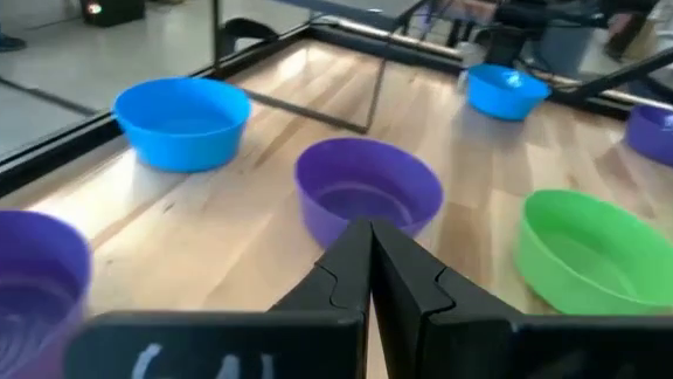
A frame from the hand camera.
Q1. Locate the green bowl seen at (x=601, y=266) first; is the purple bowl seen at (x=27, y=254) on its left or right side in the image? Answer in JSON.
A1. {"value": "left"}

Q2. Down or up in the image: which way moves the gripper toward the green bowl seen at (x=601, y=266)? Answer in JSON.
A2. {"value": "down"}

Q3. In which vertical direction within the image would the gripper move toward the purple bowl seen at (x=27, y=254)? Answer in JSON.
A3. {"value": "down"}

